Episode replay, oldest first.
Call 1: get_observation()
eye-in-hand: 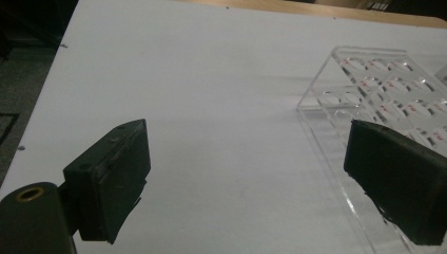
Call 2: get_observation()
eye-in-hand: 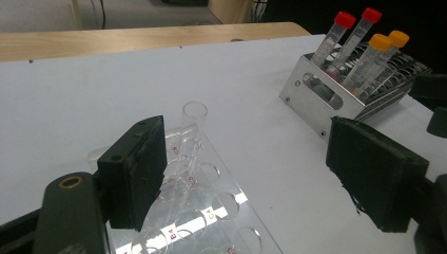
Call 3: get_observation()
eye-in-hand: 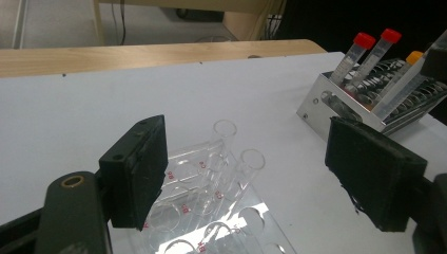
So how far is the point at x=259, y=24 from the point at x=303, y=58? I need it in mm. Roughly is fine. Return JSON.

{"result_mm": 1440}

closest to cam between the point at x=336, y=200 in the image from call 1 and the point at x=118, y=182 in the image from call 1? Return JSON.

{"result": "point at x=118, y=182 in the image from call 1"}

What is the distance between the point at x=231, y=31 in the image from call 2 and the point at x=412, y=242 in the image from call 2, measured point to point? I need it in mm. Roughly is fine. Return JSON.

{"result_mm": 460}

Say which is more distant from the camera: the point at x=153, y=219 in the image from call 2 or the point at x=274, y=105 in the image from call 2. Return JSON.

{"result": "point at x=274, y=105 in the image from call 2"}

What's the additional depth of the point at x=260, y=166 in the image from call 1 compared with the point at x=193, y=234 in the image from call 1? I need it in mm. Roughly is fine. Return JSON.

{"result_mm": 42}

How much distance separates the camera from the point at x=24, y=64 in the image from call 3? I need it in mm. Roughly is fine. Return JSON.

{"result_mm": 320}

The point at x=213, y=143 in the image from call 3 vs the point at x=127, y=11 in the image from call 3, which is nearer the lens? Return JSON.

{"result": "point at x=213, y=143 in the image from call 3"}

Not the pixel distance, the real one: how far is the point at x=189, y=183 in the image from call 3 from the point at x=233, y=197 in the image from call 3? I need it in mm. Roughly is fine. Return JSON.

{"result_mm": 31}

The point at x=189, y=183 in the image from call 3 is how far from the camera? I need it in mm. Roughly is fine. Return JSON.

{"result_mm": 152}

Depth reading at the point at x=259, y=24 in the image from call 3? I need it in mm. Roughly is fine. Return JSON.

{"result_mm": 1784}

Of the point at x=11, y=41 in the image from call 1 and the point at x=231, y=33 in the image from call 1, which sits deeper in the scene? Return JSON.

{"result": "point at x=11, y=41 in the image from call 1"}

